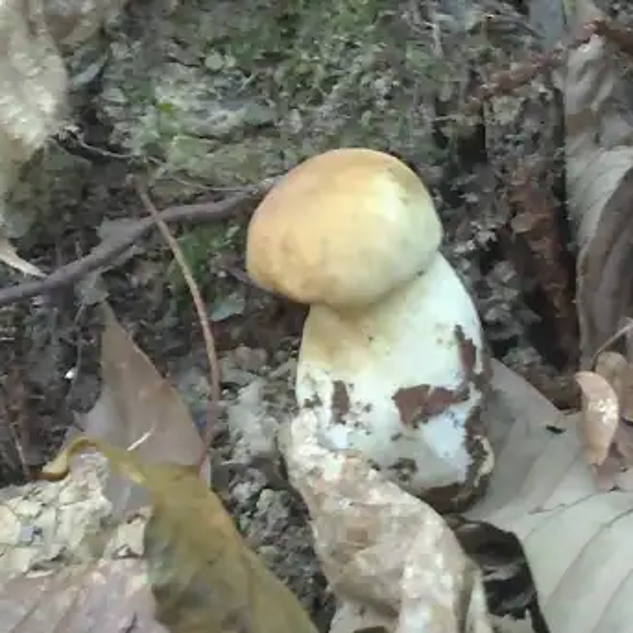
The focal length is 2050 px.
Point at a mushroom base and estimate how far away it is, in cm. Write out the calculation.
Location: (405, 386)
Opposite edges: (370, 307), (458, 508)
Size in the image = sqrt((458 - 370)**2 + (508 - 307)**2) = 219 px
Physical size ~ 4.7 cm
Distance = focal length * physical size / size in the image = 2050 * 4.7 / 219 = 44.0 cm
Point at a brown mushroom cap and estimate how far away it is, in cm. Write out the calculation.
Location: (344, 229)
Opposite edges: (246, 259), (432, 203)
Size in the image = sqrt((432 - 246)**2 + (259 - 203)**2) = 194 px
Physical size ~ 4.0 cm
Distance = focal length * physical size / size in the image = 2050 * 4.0 / 194 = 42.3 cm
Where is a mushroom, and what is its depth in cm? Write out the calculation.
Location: (379, 322)
Opposite edges: (312, 159), (453, 510)
Size in the image = sqrt((453 - 312)**2 + (510 - 159)**2) = 378 px
Physical size ~ 8.1 cm
Distance = focal length * physical size / size in the image = 2050 * 8.1 / 378 = 43.9 cm
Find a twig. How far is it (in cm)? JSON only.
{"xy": [35, 290], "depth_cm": 47.4}
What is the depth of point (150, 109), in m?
0.50
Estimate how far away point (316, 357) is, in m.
0.45
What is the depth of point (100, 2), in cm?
49.5
